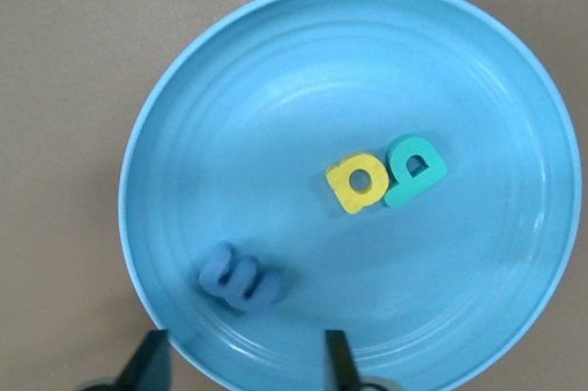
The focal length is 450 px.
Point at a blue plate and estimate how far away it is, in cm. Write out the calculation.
Position in the image: (325, 70)
Endpoints: (119, 221), (579, 166)
Span in the image = √((579 - 119)² + (221 - 166)²) = 463 px
Actual span ≈ 19.4 cm
Distance = focal length × actual span / span in the image = 450 × 19.4 / 463 = 18.9 cm
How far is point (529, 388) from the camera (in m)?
0.246
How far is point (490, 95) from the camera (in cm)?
19.0
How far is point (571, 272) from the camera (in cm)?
22.9
